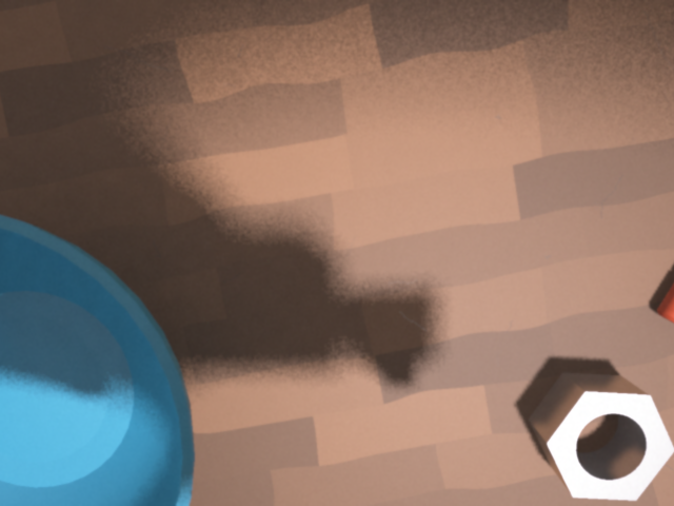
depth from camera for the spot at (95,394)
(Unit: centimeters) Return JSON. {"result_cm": 17.8}
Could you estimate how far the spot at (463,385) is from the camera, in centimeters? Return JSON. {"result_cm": 18.2}
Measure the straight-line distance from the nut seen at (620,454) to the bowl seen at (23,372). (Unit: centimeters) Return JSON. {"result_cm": 18.5}
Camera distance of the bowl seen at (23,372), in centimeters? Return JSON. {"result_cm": 17.7}
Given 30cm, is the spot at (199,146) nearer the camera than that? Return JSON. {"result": true}
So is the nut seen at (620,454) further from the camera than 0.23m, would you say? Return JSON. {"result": false}
